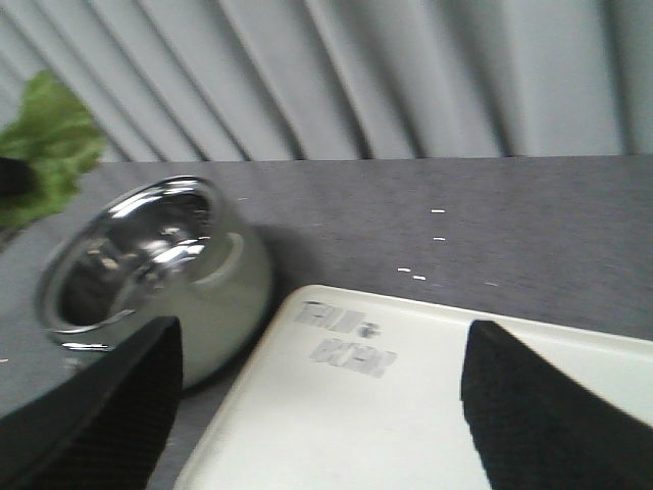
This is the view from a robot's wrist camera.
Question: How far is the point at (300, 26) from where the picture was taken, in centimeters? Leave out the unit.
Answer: 66.1

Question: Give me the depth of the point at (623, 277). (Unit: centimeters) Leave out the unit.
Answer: 45.3

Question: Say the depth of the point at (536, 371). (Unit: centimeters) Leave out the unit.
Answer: 9.3

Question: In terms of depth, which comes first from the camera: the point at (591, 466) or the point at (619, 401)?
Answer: point at (591, 466)

